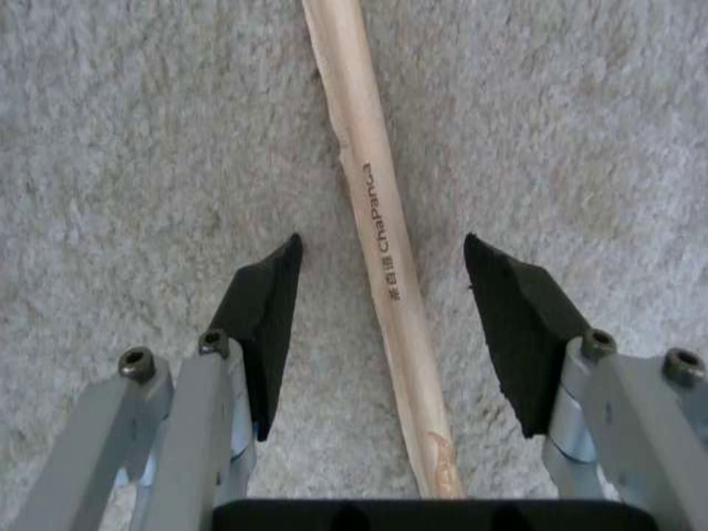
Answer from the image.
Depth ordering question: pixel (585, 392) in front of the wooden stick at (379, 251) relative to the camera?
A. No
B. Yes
B. Yes
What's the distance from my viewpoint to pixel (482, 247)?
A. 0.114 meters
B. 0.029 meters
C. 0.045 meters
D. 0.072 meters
A. 0.114 meters
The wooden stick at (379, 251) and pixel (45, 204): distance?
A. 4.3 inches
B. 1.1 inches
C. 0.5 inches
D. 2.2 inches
A. 4.3 inches
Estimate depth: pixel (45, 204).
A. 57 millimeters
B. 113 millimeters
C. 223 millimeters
B. 113 millimeters
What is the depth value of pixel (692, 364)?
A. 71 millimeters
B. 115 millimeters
A. 71 millimeters
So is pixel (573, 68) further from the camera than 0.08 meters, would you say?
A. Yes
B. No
A. Yes
